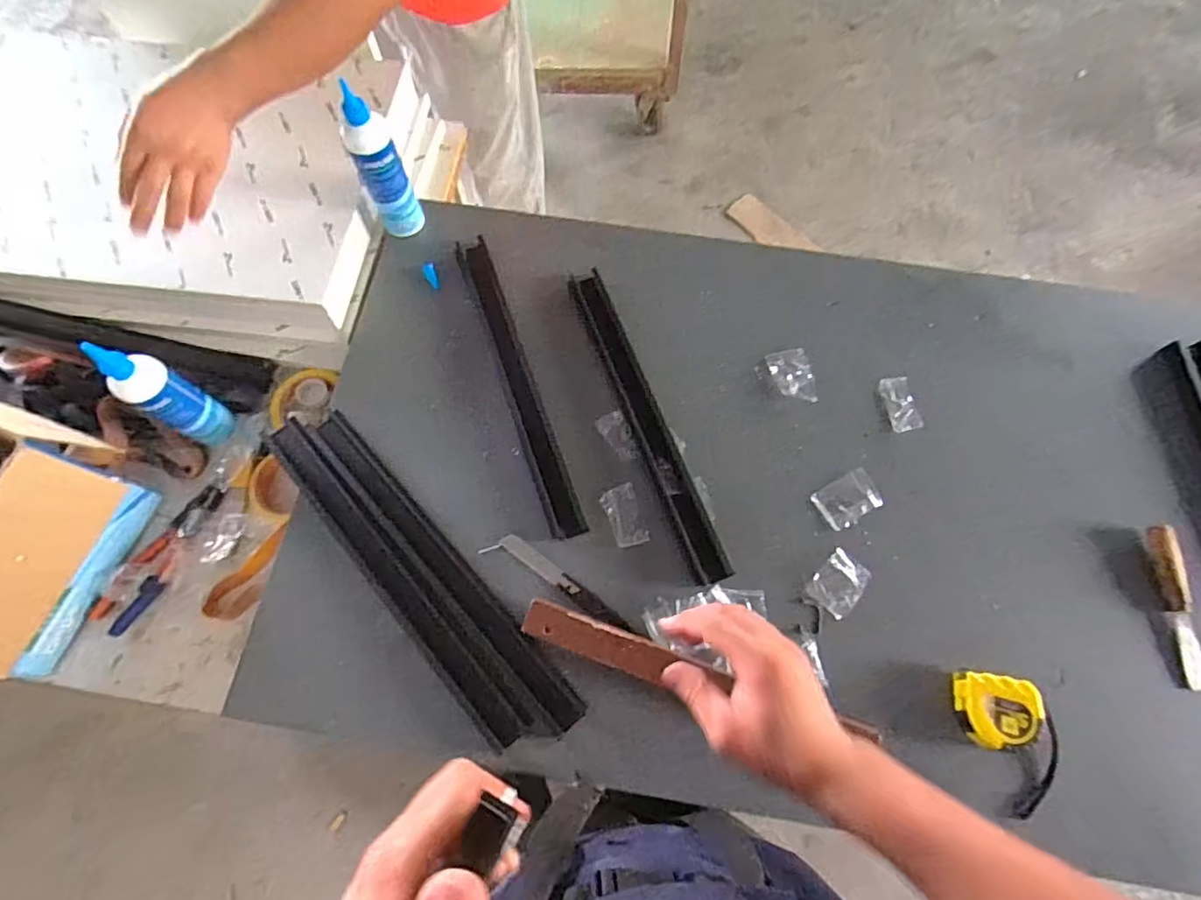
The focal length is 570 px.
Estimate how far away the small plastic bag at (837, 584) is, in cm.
62.7
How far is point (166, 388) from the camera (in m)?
0.63
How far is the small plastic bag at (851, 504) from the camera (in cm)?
65.4
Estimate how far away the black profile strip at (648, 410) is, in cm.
66.2
